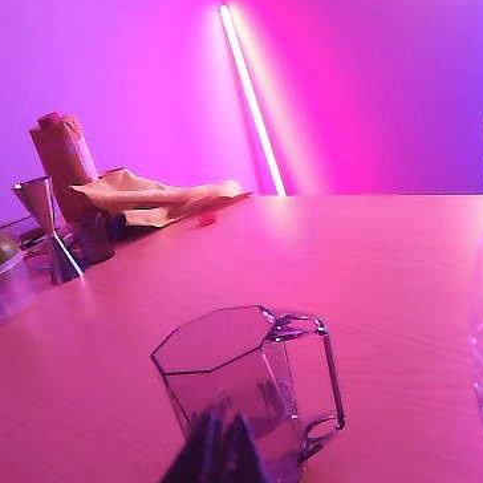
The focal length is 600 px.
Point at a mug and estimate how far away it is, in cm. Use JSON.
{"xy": [224, 365], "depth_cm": 33.6}
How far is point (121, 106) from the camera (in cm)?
220.0
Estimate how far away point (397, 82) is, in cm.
221.2
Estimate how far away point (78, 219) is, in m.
1.10
